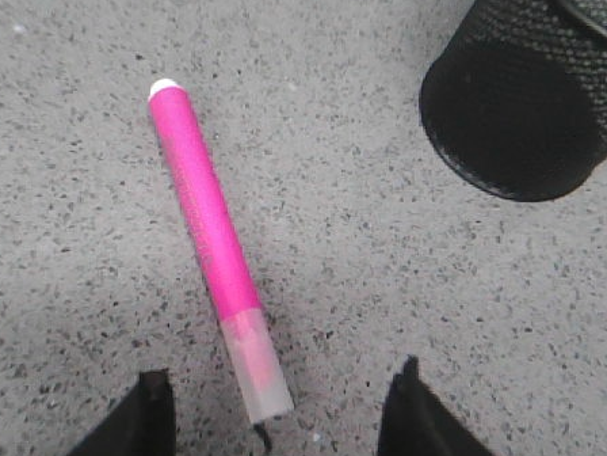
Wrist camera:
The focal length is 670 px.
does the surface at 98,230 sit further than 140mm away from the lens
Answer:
yep
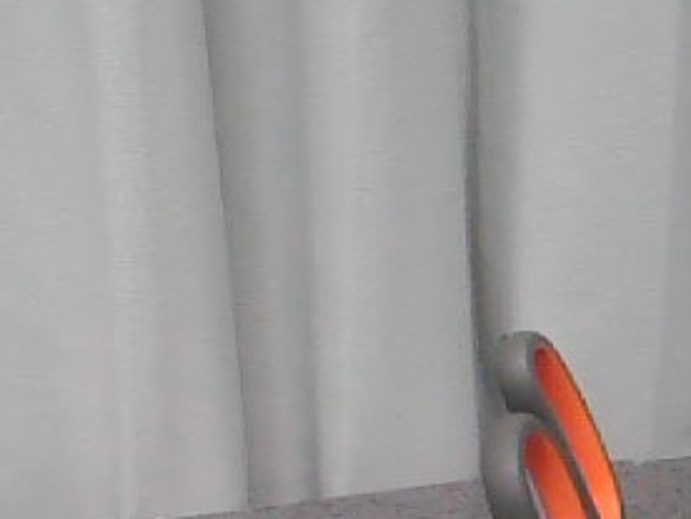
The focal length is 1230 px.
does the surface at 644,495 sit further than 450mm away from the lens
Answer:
yep
